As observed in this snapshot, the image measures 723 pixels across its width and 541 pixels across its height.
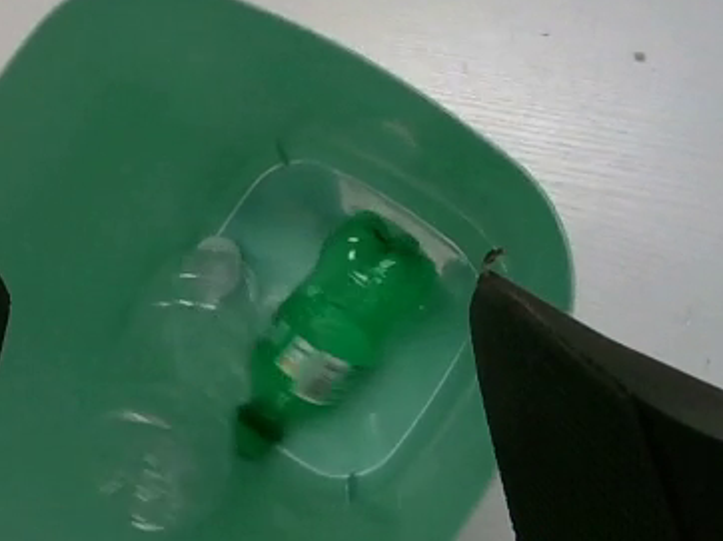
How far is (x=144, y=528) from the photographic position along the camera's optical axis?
323 millimetres

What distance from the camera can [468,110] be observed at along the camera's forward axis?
48.5 cm

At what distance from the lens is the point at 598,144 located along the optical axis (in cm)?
47.4

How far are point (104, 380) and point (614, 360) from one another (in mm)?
335

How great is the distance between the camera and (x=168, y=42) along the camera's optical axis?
28.4cm

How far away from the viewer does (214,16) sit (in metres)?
0.260

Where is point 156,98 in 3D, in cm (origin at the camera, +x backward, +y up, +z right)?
(-32.1, 7.3, -8.7)

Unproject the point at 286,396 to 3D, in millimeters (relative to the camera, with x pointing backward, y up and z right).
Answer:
(-432, -68, -42)

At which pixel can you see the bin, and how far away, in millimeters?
[88, 108], 295 millimeters

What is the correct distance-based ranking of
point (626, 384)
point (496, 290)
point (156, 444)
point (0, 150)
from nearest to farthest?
1. point (626, 384)
2. point (496, 290)
3. point (0, 150)
4. point (156, 444)

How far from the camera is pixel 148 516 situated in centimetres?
33.4

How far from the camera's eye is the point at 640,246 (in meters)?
0.470

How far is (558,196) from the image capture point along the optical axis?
18.77 inches

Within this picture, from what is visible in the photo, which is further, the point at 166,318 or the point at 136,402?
the point at 166,318

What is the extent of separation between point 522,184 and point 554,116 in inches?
10.67

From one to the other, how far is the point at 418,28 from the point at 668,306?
22.0 centimetres

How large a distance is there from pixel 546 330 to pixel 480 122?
0.382m

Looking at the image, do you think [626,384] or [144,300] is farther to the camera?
[144,300]
